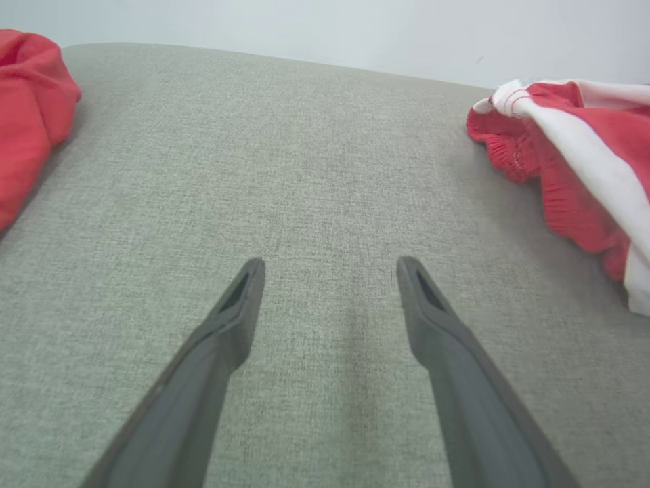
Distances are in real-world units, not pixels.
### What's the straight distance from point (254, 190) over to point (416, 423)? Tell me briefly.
roughly 15.0 cm

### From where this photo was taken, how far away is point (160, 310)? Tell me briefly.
Maybe 14.6 cm.

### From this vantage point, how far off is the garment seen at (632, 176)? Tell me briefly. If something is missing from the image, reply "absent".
Looks like 15.1 cm.

